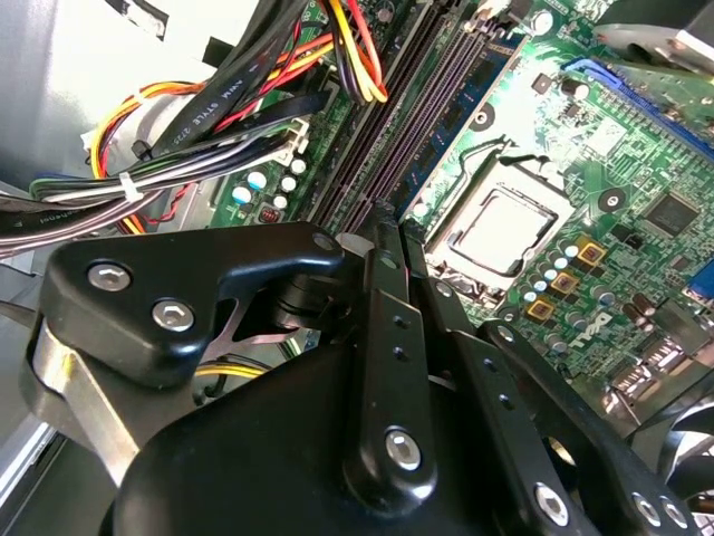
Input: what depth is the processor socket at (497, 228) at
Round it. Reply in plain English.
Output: Roughly 8 inches from the viewpoint.
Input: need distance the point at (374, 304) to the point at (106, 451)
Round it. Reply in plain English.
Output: Close to 2 inches.
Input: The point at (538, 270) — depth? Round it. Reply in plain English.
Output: 8 inches, roughly.
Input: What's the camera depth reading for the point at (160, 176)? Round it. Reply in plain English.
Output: It's about 5 inches away.
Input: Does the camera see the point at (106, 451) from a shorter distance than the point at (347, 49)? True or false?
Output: true
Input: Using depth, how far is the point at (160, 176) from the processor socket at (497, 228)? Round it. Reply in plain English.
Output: Best guess: 6 inches.
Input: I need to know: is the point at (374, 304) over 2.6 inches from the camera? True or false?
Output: true
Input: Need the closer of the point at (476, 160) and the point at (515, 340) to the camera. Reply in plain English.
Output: The point at (515, 340) is closer to the camera.
